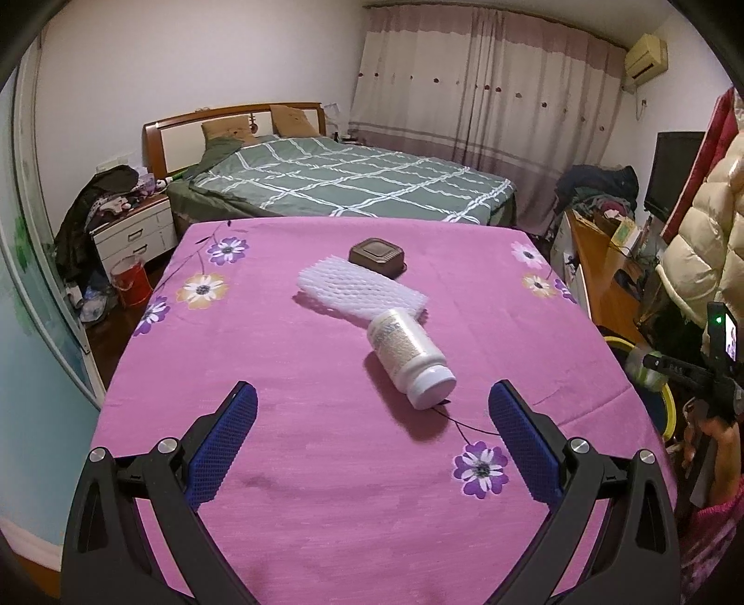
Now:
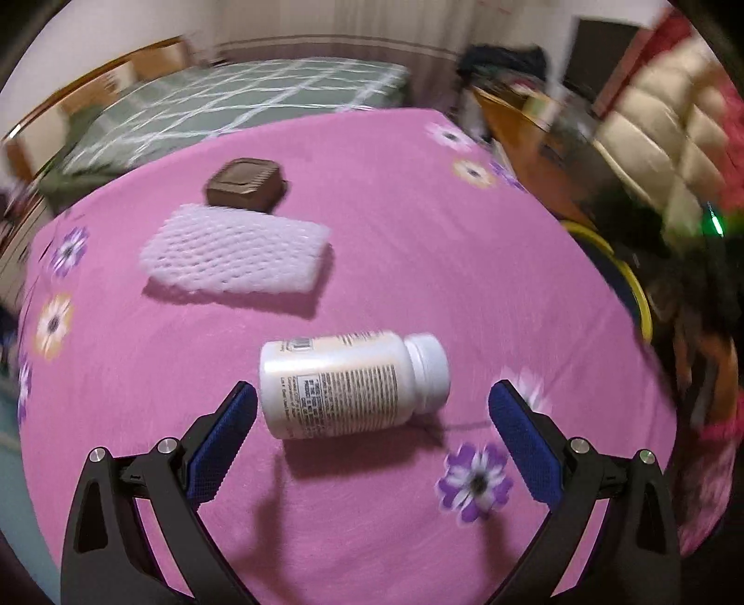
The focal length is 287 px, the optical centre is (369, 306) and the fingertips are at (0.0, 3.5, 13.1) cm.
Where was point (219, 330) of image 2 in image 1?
[345, 335]
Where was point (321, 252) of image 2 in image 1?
[420, 311]
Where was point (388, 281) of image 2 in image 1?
[458, 339]
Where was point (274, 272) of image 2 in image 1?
[389, 311]
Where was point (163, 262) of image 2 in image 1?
[314, 283]
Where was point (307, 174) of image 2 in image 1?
[420, 262]
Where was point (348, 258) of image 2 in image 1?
[435, 320]
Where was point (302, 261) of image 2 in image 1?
[407, 312]
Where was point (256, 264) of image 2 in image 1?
[379, 304]
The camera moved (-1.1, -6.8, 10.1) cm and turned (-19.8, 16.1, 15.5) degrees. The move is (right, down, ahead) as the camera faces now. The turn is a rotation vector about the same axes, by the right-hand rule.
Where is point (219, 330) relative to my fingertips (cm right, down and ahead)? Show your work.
Same point in image 1: (345, 335)
Lens distortion: significant, but it mostly cancels in the depth
With the camera's turn undone = (345, 335) rotated by (19.8, -16.1, -15.5) degrees = (254, 251)
Parallax in y = 251 − 330 = -79 px
Pixels from centre = 251 − 306 = -55 px
Depth = (focal length × move down − pixels from centre × move ahead) / parallax = (287 × (-6.8) − (-55) × 10.1) / (-79) = (-1951.6 − (-555.5)) / (-79) = -1396.1 / (-79) = 17.7 cm
Right of the camera ≈ -10.3 cm
Down from the camera ≈ 1.6 cm
Offset = (right, down, depth) − fingertips = (-10.3, 1.6, 17.7) − (0.0, 3.5, 13.1) = (-10.3, -1.9, 4.6) cm
Is that point where the fingertips would close? no
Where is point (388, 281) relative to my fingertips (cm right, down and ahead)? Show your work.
Same point in image 1: (458, 339)
Lens distortion: small
With the camera's turn undone = (458, 339) rotated by (19.8, -16.1, -15.5) degrees = (368, 226)
Parallax in y = 226 − 281 = -55 px
Pixels from centre = 226 − 306 = -80 px
Depth = (focal length × move down − pixels from centre × move ahead) / parallax = (287 × (-6.8) − (-80) × 10.1) / (-55) = (-1951.6 − (-808)) / (-55) = -1143.6 / (-55) = 20.8 cm
Right of the camera = (x − centre x) × depth / focal length = (388 − 369) × 20.8 / 287 = 1.4 cm
Down from the camera = (y − centre y) × depth / focal length = (281 − 306) × 20.8 / 287 = -1.8 cm
Offset = (right, down, depth) − fingertips = (1.4, -1.8, 20.8) − (0.0, 3.5, 13.1) = (1.4, -5.3, 7.7) cm
Is that point where the fingertips would close? no
